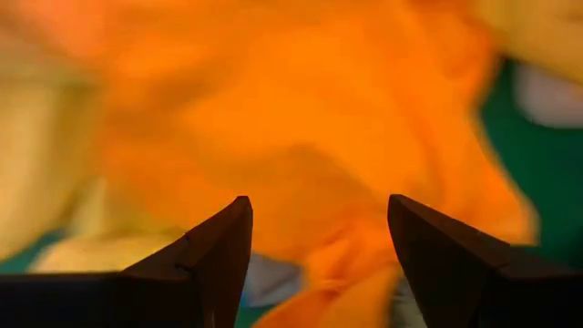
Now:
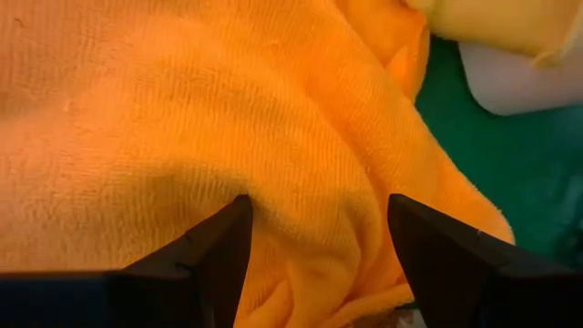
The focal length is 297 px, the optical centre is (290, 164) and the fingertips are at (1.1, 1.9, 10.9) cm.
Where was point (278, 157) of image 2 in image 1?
[368, 144]
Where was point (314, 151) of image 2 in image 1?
[392, 146]
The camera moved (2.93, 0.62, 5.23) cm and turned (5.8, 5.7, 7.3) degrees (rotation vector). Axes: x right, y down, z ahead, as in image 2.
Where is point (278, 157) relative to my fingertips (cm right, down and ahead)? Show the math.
Same point in image 1: (368, 144)
Lens distortion: small
Corrected for the turn = (368, 144) rotated by (-5.8, -5.7, -7.3) degrees = (336, 166)
Disparity in x = 336 - 278 = 58 px
Pixels from centre = 336 - 290 = 46 px
Depth = (focal length * move right - pixels from centre * move ahead) / disparity = (297 * 2.93 - 46 * 5.23) / 58 = (870.21 - 240.58) / 58 = 629.63 / 58 = 10.9 cm
Right of the camera = (x - centre x) * depth / focal length = (278 - 290) * 10.9 / 297 = -0.4 cm
Down from the camera = (y - centre y) * depth / focal length = (157 - 164) * 10.9 / 297 = -0.3 cm
Offset = (right, down, depth) - fingertips = (-0.4, -0.3, 10.9) - (1.1, 1.9, 10.9) = (-1.5, -2.2, 0.0) cm
Between the fingers? no
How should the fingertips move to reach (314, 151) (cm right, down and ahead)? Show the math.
Same point in image 1: (392, 146)
Lens distortion: small
Corrected for the turn = (392, 146) rotated by (-5.8, -5.7, -7.3) degrees = (359, 166)
Disparity in x = 359 - 314 = 45 px
Pixels from centre = 359 - 290 = 69 px
Depth = (focal length * move right - pixels from centre * move ahead) / disparity = (297 * 2.93 - 69 * 5.23) / 45 = (870.21 - 360.87) / 45 = 509.34 / 45 = 11.3 cm
Right of the camera = (x - centre x) * depth / focal length = (314 - 290) * 11.3 / 297 = 0.9 cm
Down from the camera = (y - centre y) * depth / focal length = (151 - 164) * 11.3 / 297 = -0.5 cm
Offset = (right, down, depth) - fingertips = (0.9, -0.5, 11.3) - (1.1, 1.9, 10.9) = (-0.2, -2.4, 0.4) cm
Between the fingers? no
